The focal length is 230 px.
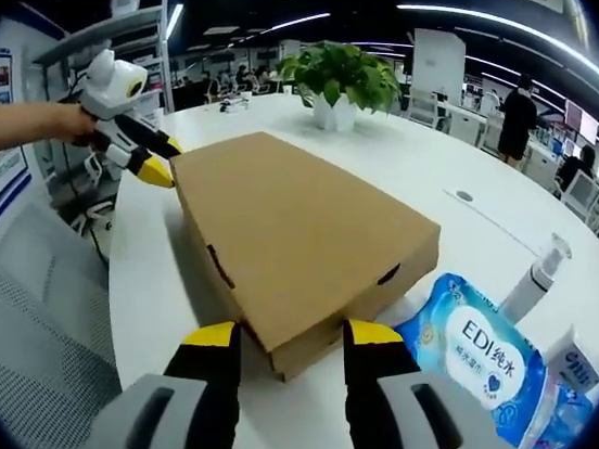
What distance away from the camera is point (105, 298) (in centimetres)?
20.3

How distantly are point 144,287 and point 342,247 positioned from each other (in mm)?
225

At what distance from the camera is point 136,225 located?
0.30 meters

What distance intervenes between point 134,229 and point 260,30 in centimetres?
709.7

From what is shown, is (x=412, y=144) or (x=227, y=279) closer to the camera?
(x=227, y=279)

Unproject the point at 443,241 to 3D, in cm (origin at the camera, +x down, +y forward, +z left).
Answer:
(2.4, 27.8, -20.4)

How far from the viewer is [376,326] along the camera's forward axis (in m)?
0.10

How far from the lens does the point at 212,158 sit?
24.5 centimetres

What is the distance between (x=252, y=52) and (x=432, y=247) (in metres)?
7.30

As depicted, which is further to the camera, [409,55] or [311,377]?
[409,55]

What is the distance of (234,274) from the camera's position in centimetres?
11.6

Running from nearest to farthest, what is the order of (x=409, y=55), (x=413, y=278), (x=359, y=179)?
(x=413, y=278)
(x=359, y=179)
(x=409, y=55)

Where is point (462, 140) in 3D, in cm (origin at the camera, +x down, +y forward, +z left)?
(-106.9, 223.7, -210.6)

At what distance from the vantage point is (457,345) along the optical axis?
12.8 centimetres

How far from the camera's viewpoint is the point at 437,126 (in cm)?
254.1

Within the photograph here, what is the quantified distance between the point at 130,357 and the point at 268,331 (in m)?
0.17

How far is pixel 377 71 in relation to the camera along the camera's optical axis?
1.651ft
